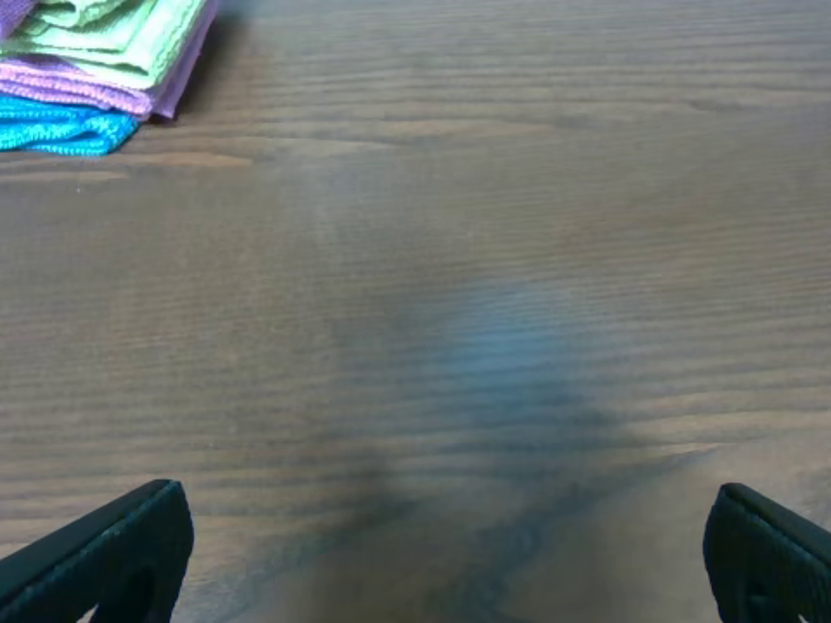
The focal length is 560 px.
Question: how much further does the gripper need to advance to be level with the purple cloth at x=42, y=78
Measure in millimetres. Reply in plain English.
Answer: The remaining forward travel before the fingers are even with the purple cloth at x=42, y=78 is 217 millimetres.

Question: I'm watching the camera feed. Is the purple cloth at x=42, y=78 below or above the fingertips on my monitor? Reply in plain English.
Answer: The purple cloth at x=42, y=78 appears above the fingertips in the picture.

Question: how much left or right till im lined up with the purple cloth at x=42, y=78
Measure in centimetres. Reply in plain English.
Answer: To be in line with the purple cloth at x=42, y=78, the fingertips should slide 19 centimetres left.

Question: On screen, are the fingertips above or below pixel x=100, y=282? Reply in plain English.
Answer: The fingertips appear below pixel x=100, y=282 in the picture.

